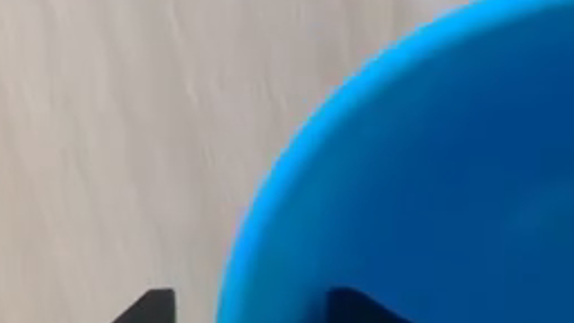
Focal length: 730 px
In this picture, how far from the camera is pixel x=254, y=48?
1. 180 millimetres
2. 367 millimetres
1.
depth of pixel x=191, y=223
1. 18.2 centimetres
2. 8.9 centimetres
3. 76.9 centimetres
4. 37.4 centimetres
1.
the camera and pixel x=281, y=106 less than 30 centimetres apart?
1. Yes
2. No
1.
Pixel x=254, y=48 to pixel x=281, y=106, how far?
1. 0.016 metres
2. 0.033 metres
1.
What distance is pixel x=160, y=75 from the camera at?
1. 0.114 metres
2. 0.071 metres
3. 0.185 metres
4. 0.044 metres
3.
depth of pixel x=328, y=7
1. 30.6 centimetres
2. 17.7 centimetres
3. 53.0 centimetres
2.
